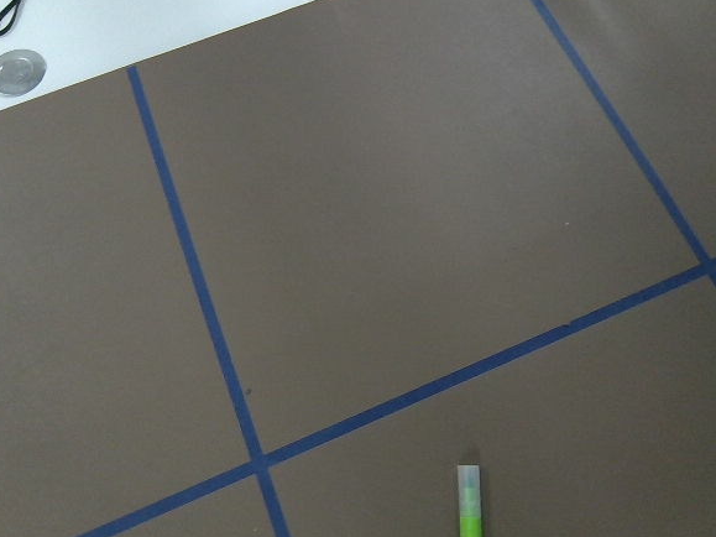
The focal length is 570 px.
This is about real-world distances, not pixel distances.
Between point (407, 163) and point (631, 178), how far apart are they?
0.20 meters

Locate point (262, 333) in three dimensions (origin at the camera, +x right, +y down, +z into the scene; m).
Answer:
(-0.079, 0.054, 0.477)

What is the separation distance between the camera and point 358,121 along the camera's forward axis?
0.54 m

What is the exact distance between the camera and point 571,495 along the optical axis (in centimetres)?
43.0

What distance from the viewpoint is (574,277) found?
0.48 metres

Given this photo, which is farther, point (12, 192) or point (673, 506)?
point (12, 192)

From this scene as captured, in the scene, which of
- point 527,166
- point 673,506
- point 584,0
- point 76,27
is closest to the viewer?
point 673,506

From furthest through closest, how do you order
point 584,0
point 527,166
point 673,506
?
point 584,0, point 527,166, point 673,506

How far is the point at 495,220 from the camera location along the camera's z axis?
50.3 cm

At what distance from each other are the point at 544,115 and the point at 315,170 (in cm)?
22.0

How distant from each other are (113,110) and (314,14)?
22.0 cm

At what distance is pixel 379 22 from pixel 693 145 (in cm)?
32.0

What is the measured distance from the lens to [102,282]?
49.5cm

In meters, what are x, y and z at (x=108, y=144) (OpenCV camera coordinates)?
(-0.234, -0.117, 0.538)

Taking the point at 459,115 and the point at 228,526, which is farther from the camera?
the point at 459,115

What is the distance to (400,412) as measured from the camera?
45.3cm

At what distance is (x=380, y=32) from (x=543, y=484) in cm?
43.7

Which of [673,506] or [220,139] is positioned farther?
[220,139]

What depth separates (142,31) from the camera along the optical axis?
69.3 centimetres

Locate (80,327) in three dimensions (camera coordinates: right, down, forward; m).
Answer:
(-0.232, 0.049, 0.483)

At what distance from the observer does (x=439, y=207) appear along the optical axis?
0.51 metres

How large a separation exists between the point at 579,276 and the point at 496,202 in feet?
0.31

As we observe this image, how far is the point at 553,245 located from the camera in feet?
1.62
